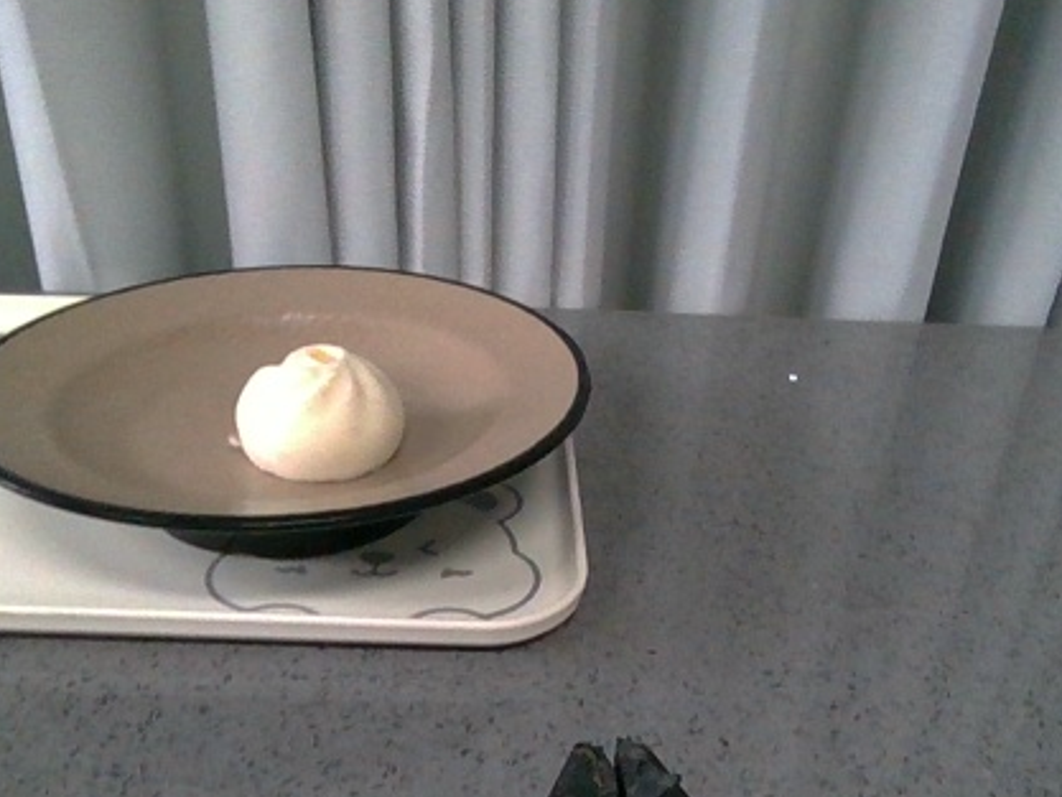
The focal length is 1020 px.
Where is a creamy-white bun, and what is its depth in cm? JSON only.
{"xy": [322, 416], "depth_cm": 35.2}
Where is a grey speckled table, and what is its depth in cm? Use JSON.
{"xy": [963, 581], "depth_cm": 36.5}
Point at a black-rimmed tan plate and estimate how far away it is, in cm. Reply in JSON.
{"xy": [100, 406], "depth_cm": 39.4}
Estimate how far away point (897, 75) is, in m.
0.535
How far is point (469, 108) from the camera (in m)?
0.526
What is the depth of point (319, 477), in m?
0.358
